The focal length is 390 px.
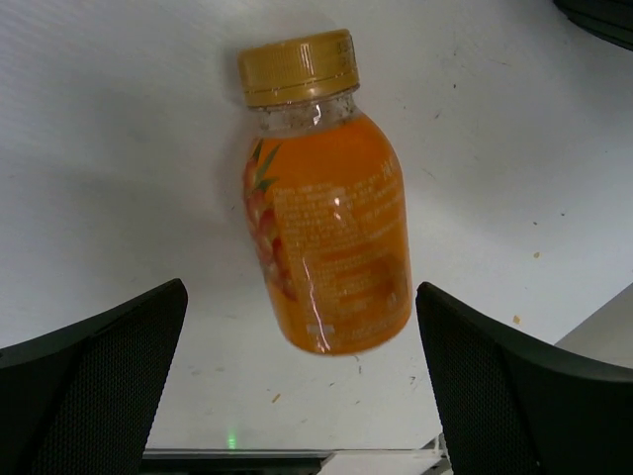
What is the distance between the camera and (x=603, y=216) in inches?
11.03

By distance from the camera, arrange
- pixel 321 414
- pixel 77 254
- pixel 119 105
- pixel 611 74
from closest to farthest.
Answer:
1. pixel 119 105
2. pixel 77 254
3. pixel 611 74
4. pixel 321 414

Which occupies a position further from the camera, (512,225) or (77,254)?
(512,225)

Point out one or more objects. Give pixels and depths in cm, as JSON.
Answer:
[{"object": "small orange bottle", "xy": [330, 238], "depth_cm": 13.0}]

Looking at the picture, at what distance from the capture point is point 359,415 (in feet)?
1.232

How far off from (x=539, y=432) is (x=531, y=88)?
17.7 centimetres

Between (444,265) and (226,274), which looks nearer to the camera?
(226,274)

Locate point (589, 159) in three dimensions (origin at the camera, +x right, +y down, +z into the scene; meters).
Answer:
(0.169, -0.052, 0.236)

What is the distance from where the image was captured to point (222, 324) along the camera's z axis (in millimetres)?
233

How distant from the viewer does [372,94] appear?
0.545 ft

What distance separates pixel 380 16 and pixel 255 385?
0.249m

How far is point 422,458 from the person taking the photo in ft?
1.669

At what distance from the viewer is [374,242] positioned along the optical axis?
0.445ft

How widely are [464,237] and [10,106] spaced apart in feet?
0.769

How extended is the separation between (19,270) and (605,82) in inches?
11.84

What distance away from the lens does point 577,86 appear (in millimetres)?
197

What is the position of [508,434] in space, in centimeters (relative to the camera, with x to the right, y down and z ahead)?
(3.9, 3.9, 7.8)

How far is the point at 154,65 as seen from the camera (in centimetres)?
13.4
